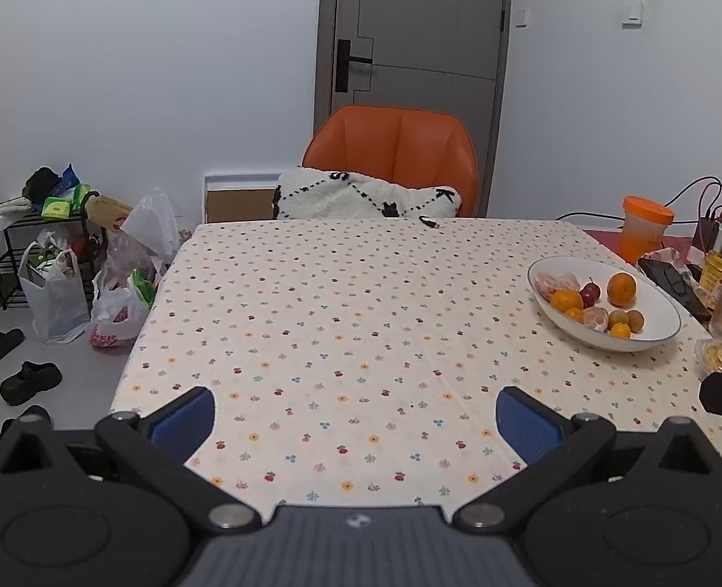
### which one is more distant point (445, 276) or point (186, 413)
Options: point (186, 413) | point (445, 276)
point (445, 276)

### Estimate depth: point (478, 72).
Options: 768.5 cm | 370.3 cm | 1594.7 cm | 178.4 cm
178.4 cm

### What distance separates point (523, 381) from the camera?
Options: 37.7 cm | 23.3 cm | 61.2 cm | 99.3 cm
37.7 cm

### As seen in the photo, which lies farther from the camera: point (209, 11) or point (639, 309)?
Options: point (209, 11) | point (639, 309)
point (209, 11)

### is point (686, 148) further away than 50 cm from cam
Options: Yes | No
Yes

